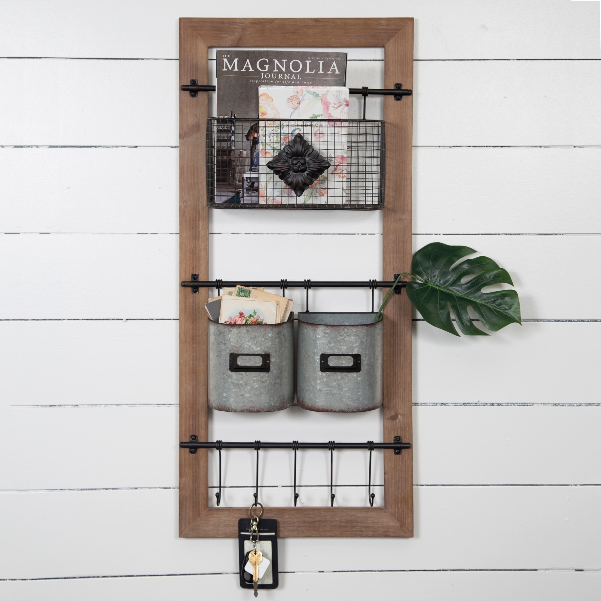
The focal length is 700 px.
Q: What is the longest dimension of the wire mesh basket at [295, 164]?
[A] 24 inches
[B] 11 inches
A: B
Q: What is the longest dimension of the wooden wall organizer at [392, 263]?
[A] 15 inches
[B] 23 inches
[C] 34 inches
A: C
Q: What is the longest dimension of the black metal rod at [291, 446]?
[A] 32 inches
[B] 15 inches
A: B
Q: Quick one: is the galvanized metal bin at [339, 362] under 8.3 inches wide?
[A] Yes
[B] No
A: A
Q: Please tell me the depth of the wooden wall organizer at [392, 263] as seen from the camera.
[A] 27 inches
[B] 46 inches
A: B
